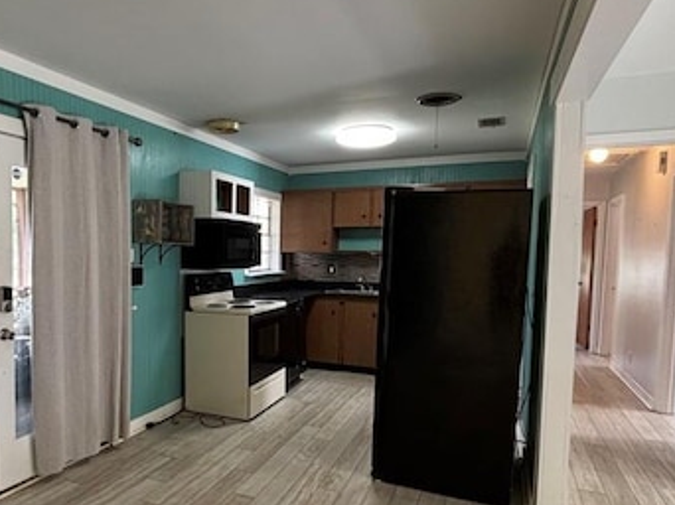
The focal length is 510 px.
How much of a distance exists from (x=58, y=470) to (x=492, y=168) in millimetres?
5013

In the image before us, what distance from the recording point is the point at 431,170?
602 cm

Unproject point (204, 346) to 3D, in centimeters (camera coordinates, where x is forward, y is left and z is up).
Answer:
(414, 116, -81)

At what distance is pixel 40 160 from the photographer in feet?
8.95

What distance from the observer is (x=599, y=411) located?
4.90 meters

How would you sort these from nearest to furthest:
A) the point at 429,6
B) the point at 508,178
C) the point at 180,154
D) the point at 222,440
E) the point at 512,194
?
the point at 429,6, the point at 512,194, the point at 222,440, the point at 180,154, the point at 508,178

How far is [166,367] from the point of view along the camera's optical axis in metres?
4.02

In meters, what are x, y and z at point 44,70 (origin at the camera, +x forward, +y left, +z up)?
(2.90, 1.79, 1.10)

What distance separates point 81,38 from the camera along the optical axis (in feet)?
8.40

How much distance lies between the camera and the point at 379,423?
3.20 meters

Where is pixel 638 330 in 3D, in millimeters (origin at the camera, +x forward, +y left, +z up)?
(5820, -3029, -849)

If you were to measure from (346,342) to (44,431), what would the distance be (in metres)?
3.62

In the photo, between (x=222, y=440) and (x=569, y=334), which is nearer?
(x=569, y=334)

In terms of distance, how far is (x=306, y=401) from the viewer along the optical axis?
4698 millimetres

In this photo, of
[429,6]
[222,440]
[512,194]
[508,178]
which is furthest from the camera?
[508,178]

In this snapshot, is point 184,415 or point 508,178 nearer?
point 184,415

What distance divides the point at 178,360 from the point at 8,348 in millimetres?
1694

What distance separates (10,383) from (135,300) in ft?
3.77

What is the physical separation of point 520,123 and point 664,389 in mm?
2694

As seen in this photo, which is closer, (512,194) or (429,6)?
(429,6)

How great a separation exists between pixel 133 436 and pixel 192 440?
1.50ft

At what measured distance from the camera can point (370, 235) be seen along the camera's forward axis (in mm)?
6395

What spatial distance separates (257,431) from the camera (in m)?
3.84
